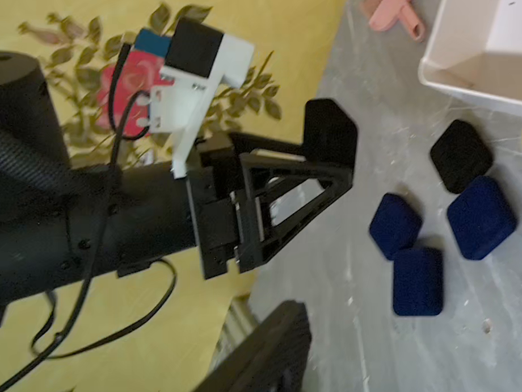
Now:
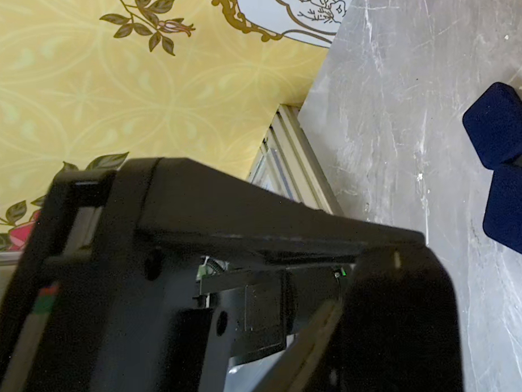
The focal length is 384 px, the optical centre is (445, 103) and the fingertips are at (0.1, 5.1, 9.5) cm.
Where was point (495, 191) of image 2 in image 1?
[397, 276]
